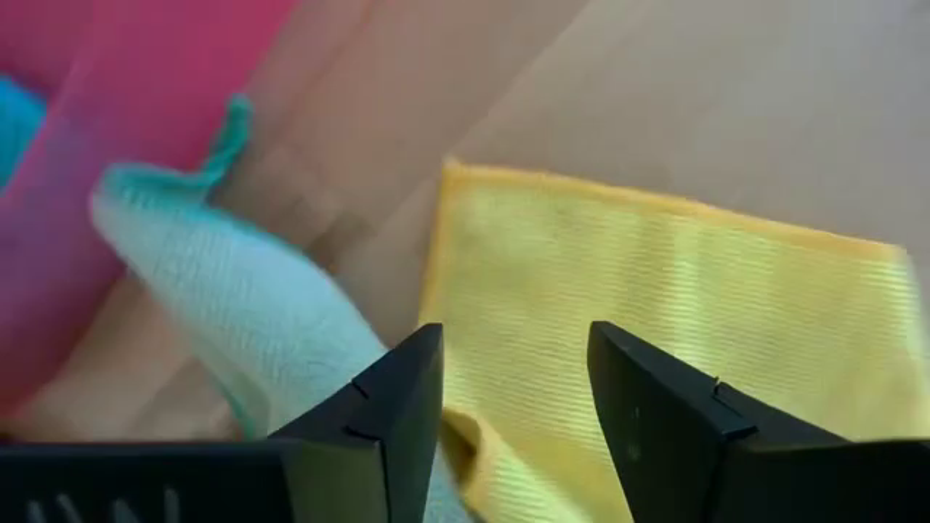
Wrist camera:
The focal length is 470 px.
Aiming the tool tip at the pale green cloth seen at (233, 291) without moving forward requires 8 cm to the left and 0 cm up.
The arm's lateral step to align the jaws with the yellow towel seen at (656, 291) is 5 cm to the right.
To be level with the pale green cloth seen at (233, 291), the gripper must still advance 3 cm.
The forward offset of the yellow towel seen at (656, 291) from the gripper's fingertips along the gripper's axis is 5 cm.
